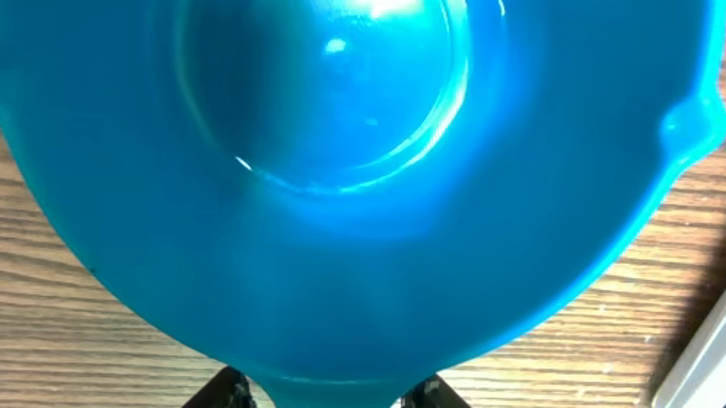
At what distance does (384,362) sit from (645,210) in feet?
0.144

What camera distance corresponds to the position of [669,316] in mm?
138

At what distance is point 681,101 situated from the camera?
66 millimetres

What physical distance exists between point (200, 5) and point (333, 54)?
0.027 metres

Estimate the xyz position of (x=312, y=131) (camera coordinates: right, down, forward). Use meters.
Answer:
(-0.011, -0.015, 0.102)

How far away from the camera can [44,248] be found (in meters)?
0.109

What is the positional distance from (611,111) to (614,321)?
0.084m

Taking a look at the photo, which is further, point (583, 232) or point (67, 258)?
point (67, 258)

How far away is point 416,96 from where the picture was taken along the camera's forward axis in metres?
0.102

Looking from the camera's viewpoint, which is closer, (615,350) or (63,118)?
(63,118)

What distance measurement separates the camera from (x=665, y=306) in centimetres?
13.7

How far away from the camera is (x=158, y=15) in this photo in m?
0.088

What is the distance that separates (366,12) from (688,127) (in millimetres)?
59

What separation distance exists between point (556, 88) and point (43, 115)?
0.266 feet

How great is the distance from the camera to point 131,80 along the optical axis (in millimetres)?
83

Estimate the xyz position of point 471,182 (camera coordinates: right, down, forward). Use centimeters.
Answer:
(2.1, -0.4, 9.6)

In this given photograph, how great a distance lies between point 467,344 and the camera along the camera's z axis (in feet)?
0.243

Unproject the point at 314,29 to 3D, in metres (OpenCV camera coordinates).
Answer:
(-0.010, -0.035, 0.095)

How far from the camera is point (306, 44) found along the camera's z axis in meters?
0.096

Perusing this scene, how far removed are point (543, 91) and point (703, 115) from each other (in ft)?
0.088

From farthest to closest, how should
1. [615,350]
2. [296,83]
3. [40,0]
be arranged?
[615,350] > [296,83] > [40,0]

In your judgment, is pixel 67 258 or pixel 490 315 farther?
pixel 67 258

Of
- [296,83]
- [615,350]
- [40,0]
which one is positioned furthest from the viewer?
[615,350]
